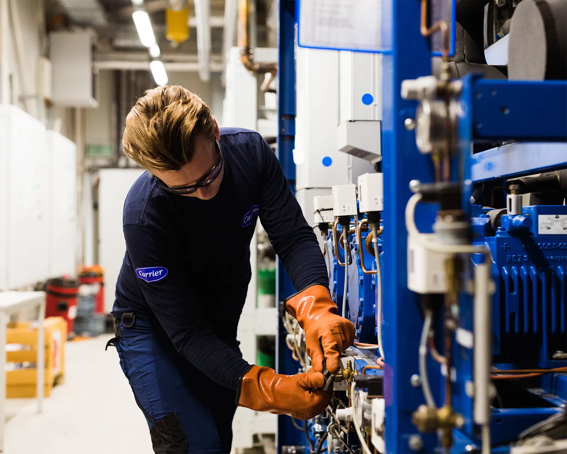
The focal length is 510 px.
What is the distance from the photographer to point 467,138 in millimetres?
662

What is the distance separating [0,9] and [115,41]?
2.15 m

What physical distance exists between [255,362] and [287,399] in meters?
1.66

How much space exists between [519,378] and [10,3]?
550cm

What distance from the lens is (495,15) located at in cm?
161

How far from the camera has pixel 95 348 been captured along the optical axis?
537 centimetres

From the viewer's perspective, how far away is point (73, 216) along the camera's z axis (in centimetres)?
625

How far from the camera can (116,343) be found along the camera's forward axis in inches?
63.7

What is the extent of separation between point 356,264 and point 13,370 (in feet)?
11.0

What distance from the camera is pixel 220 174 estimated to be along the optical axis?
4.59 feet

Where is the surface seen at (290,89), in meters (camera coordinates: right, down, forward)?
(0.03, -0.59, 2.21)

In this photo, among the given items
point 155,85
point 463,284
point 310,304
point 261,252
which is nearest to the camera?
point 463,284

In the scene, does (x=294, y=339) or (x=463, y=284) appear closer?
(x=463, y=284)

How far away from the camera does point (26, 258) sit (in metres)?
4.46

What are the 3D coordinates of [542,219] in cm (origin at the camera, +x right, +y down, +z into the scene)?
(53, -2, 106)

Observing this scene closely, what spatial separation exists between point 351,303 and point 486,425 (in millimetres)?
879

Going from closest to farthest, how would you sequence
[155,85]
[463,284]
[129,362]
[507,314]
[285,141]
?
[463,284] → [507,314] → [129,362] → [285,141] → [155,85]

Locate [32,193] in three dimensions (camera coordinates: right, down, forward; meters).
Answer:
(-2.27, -0.31, 4.63)

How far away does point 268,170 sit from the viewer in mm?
1549

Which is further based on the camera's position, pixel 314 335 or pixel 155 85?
pixel 155 85

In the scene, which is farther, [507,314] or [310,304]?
[310,304]

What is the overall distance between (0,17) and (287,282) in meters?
4.08

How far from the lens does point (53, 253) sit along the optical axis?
5.35m
